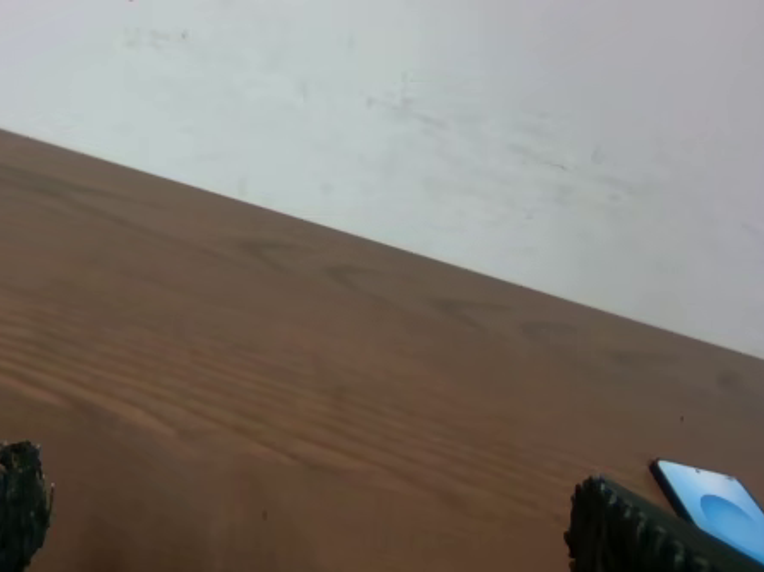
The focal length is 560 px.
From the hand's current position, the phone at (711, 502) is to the right.
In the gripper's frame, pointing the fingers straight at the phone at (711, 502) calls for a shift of 29cm right and 23cm down.
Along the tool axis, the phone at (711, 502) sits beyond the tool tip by 22cm.
